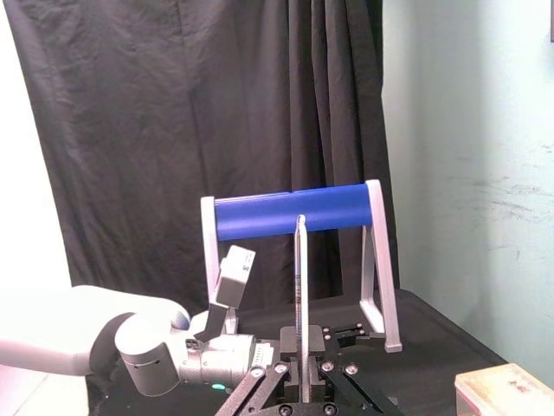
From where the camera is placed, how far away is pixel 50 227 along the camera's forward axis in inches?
54.87

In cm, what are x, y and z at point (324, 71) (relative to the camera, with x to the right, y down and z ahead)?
(11.9, -38.6, 92.3)

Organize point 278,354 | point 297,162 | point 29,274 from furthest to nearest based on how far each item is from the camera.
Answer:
1. point 29,274
2. point 297,162
3. point 278,354

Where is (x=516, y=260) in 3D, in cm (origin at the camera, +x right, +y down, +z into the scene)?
(55.3, 11.0, 79.2)

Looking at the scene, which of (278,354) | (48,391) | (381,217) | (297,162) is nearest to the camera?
(278,354)

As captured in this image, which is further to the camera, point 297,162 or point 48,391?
point 48,391

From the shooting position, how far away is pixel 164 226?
1.322 metres

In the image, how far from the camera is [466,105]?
87.8 centimetres

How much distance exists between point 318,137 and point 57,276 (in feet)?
3.996

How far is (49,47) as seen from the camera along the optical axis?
4.258 ft

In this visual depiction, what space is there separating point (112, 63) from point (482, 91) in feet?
4.000

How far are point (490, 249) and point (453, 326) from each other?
0.365 metres

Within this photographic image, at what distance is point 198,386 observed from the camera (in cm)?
52.9

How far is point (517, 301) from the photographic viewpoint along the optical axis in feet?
2.657

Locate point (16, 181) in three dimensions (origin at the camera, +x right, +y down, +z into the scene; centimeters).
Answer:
(-102.4, -12.4, 131.1)

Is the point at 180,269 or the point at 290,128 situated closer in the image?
the point at 290,128

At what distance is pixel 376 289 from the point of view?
722mm

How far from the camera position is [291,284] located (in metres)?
1.170

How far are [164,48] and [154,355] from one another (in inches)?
45.52

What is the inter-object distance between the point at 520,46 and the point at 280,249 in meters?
0.824

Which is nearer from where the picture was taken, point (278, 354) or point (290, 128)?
point (278, 354)

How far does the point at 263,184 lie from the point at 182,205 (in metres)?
0.334

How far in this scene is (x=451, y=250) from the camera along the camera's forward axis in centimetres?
103.1
